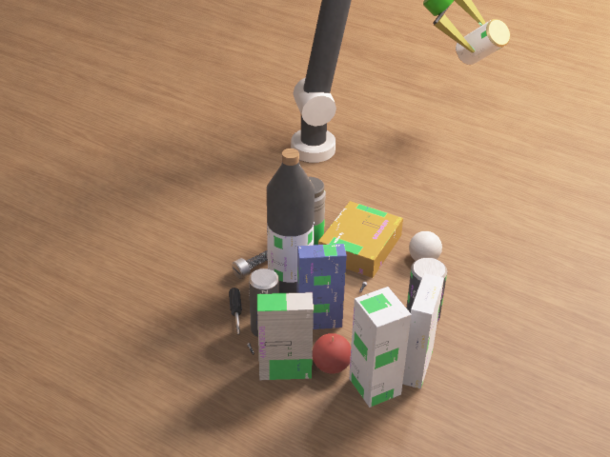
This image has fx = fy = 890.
please estimate depth for the ball @ <425, 246>
In feet, please. A rough figure will do.
Roughly 6 feet

Estimate the camera's range to the box @ <378, 346>. In feet, please. A rough figure will do.
Roughly 5 feet

Check whether the distance from the camera to the spot at pixel <322, 274> exceeds 9.7 feet. Reply YES or NO.
NO

What's the length of the vector from the screwdriver @ <235, 306> to the box @ <378, 346> (feet)? A rough figure will do.
Roughly 1 foot

Between the spot at pixel <302, 350> and the spot at pixel <333, 49>, which is at greater depth?
The spot at pixel <333, 49>

The screwdriver @ <235, 306>: less than 10 feet from camera? Reply YES or NO.
YES

Say the depth of the spot at pixel <473, 425>. In feet, please. A rough figure will do.
Roughly 5 feet

